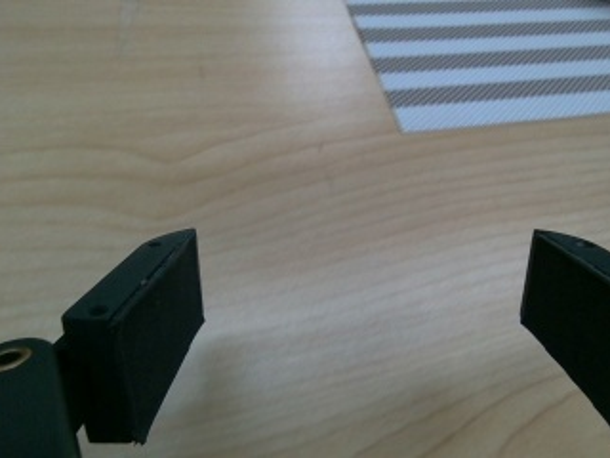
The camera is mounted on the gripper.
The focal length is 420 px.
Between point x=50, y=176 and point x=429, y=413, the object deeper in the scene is point x=50, y=176.
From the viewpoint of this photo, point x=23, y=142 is 15.9 cm away.
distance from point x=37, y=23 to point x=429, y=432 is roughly 23.2 cm
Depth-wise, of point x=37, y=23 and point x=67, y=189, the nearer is point x=67, y=189.
